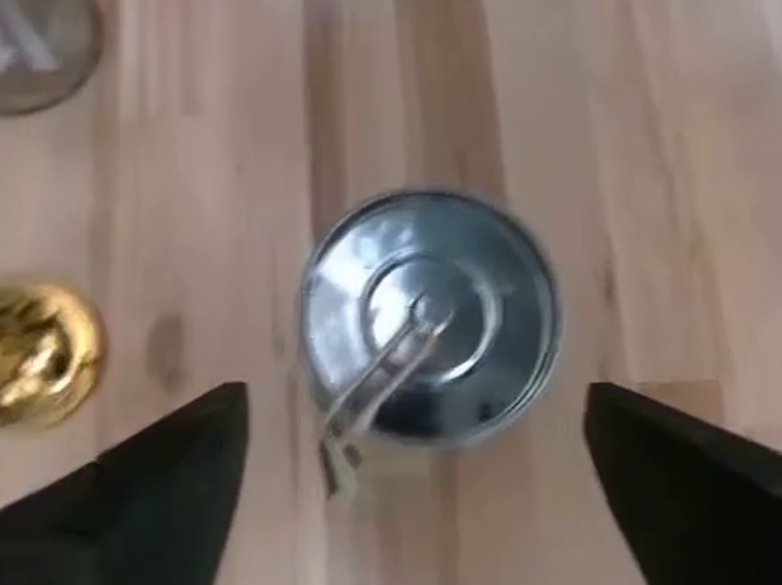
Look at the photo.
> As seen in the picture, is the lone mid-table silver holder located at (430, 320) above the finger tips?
yes
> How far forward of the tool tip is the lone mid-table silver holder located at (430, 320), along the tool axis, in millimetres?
around 64 mm
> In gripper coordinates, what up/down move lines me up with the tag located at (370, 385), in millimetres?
down 25 mm
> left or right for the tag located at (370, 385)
left
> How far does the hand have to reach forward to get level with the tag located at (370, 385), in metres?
around 0.05 m
